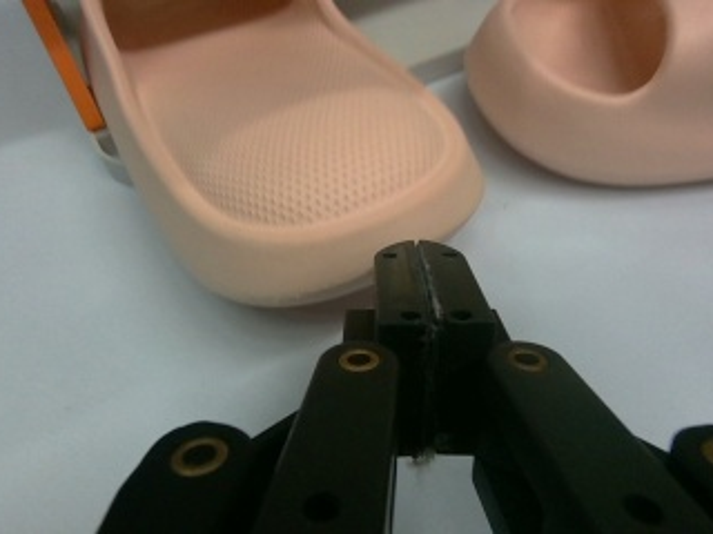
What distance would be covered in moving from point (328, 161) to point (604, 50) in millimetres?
145

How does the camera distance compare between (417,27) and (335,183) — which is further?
(417,27)

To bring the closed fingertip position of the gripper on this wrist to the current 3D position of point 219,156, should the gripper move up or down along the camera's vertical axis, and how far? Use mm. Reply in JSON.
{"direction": "up", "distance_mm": 39}

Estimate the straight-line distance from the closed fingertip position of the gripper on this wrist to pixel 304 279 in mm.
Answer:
28

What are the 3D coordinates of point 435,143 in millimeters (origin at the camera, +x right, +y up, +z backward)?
(21, 32, -125)

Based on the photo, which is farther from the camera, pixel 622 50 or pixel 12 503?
pixel 622 50

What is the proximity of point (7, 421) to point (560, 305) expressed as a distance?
6.31 inches

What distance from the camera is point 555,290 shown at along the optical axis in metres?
0.15

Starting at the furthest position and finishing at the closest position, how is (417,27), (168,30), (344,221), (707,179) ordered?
(417,27)
(168,30)
(707,179)
(344,221)

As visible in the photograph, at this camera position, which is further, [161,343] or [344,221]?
[161,343]

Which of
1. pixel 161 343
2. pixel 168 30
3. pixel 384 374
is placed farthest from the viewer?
pixel 168 30

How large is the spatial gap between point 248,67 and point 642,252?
0.486ft

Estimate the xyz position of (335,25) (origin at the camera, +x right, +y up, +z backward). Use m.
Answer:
(-0.008, 0.092, -0.184)

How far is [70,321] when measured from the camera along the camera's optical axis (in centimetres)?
15.2

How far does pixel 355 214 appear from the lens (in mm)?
109

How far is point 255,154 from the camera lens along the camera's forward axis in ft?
0.45

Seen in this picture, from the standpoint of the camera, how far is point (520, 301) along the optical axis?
5.78 inches

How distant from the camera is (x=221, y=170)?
0.13 meters

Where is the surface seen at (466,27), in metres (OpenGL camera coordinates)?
(0.056, 0.122, -0.244)

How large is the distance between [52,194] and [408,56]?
165 mm

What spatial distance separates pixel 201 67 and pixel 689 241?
178 millimetres

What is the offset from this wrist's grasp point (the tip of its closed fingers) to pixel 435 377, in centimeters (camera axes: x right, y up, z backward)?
(0.0, -1.0, 3.6)

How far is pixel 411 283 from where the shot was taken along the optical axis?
8.8 centimetres

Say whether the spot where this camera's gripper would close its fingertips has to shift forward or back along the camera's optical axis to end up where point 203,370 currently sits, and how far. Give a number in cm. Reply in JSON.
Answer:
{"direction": "forward", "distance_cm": 2.6}

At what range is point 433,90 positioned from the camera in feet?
0.72

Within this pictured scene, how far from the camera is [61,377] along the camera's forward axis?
141 millimetres

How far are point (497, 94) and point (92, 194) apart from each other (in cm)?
15.5
